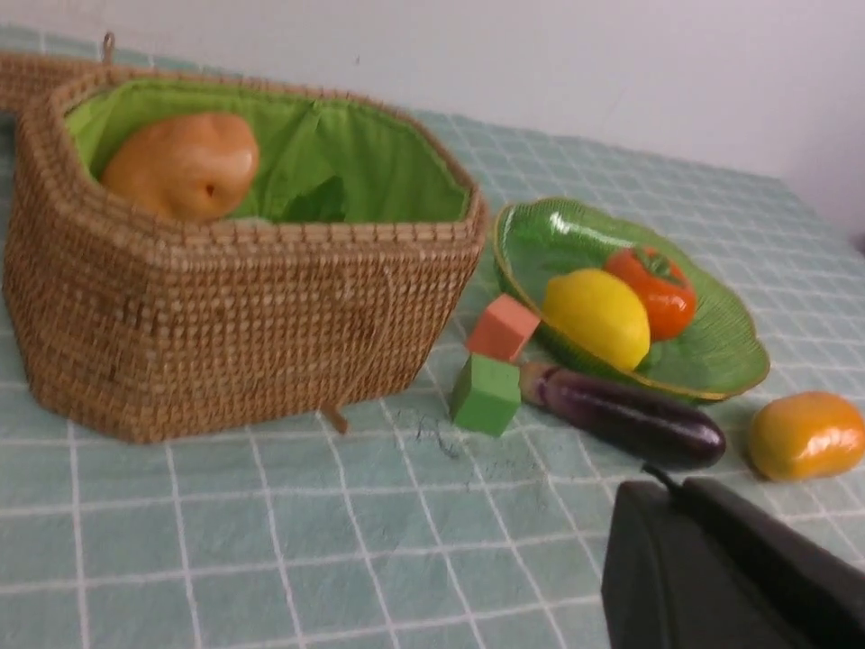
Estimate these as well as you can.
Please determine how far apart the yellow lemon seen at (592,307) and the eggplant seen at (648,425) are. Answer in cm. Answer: 9.6 cm
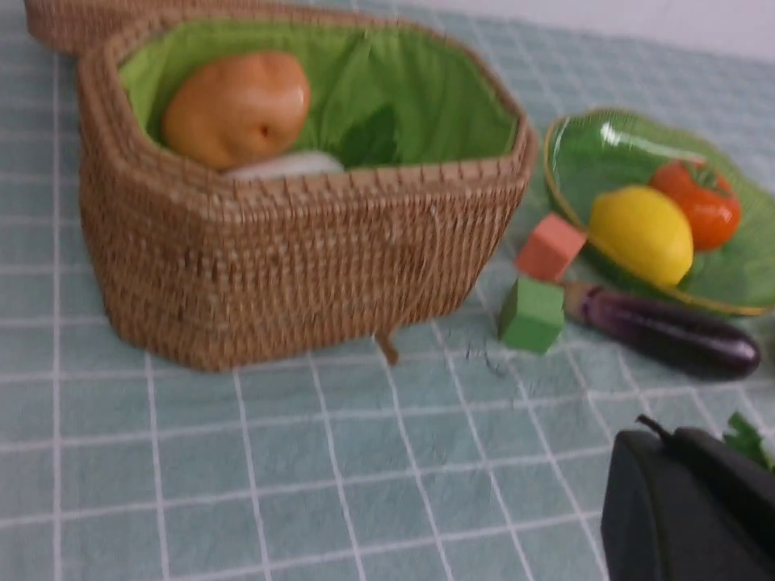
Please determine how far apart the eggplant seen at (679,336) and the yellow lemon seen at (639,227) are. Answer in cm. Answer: 9.0 cm
